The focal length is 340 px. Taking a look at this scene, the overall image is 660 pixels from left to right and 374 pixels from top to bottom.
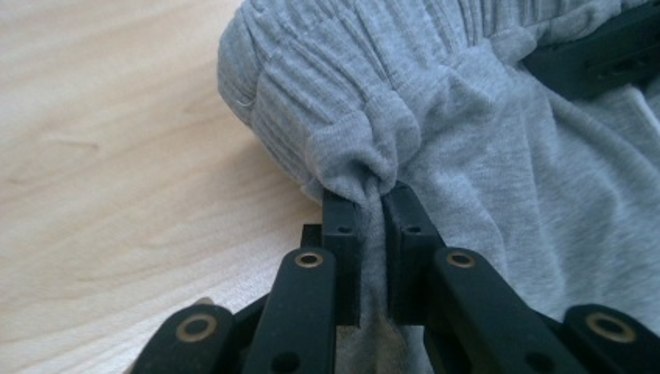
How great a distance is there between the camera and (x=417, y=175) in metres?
0.105

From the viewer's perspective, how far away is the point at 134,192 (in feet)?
0.437

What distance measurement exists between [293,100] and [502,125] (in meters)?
0.073

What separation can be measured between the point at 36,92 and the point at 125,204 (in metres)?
0.071

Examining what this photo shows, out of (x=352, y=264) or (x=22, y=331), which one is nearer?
(x=352, y=264)

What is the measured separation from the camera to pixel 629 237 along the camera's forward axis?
121 mm

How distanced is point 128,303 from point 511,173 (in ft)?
0.464

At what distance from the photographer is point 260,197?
13.9 centimetres

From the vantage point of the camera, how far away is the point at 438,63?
0.321 feet

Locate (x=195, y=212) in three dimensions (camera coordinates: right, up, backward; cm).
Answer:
(-5.3, -1.0, -13.3)

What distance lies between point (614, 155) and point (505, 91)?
0.188ft

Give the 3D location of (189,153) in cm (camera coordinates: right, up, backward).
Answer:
(-6.0, 1.4, -14.4)

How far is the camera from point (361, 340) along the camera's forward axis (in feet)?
0.289

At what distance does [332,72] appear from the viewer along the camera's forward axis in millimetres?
90

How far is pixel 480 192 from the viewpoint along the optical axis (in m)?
0.116

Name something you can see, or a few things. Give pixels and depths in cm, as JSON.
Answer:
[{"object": "elastic waistband", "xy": [366, 147], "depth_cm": 8.9}]

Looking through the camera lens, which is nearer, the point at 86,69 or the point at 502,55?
the point at 502,55

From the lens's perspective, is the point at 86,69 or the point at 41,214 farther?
the point at 86,69
